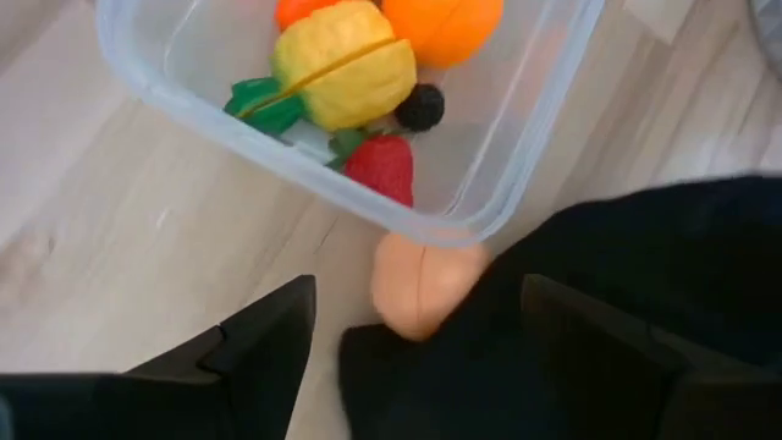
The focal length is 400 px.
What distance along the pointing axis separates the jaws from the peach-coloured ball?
37 mm
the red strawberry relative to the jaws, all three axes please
Left by 14 mm, up by 20 mm, forward by 70 mm
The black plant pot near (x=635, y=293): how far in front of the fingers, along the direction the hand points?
24 mm
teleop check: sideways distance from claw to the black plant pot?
Right by 76 mm
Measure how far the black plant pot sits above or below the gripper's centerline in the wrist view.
Down by 16 mm
